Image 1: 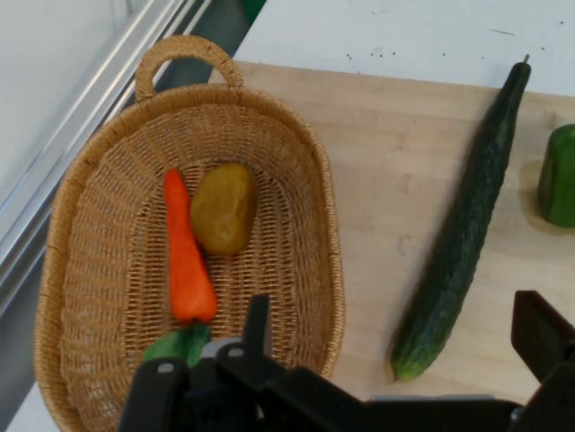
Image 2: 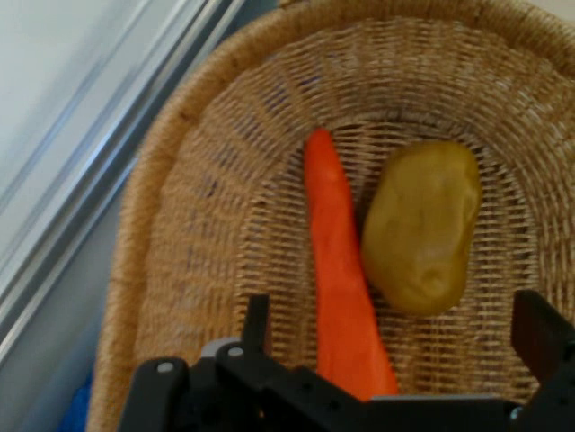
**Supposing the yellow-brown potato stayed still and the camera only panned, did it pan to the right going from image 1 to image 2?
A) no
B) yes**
A) no

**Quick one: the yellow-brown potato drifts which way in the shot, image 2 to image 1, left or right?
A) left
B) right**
A) left

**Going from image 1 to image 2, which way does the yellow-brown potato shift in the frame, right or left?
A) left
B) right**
B) right

